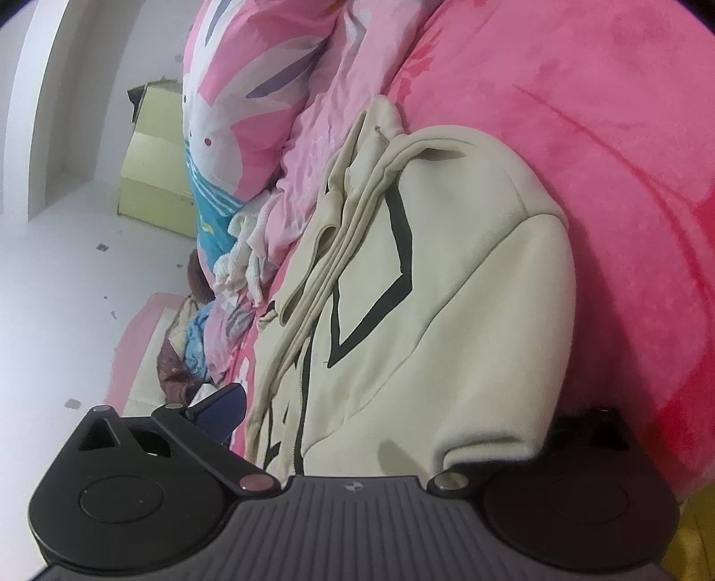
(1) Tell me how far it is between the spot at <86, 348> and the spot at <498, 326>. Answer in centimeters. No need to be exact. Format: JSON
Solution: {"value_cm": 188}
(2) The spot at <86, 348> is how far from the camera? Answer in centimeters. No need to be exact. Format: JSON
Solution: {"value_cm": 131}
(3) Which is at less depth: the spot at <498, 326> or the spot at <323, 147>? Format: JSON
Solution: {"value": "spot at <498, 326>"}
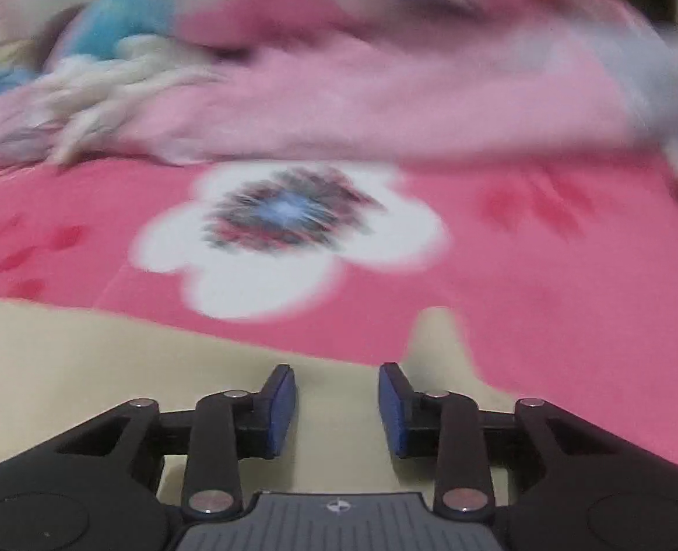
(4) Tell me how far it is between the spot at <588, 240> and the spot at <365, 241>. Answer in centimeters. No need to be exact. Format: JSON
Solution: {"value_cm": 16}
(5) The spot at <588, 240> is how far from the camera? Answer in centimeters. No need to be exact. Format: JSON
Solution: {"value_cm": 26}
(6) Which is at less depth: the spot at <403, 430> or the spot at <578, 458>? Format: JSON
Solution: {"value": "spot at <578, 458>"}
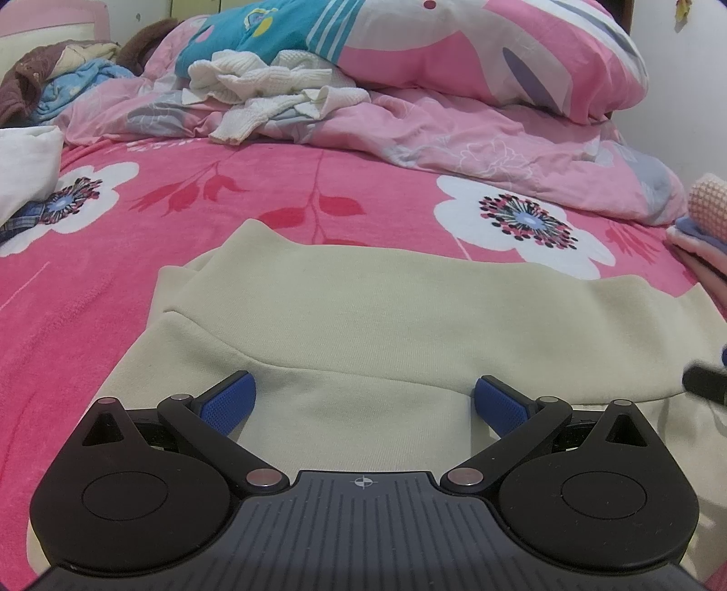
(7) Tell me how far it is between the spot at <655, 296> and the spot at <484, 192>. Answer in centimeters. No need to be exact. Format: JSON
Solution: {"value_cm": 29}
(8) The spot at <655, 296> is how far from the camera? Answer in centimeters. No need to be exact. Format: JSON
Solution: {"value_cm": 16}
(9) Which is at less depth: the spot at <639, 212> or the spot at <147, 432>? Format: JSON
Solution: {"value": "spot at <147, 432>"}
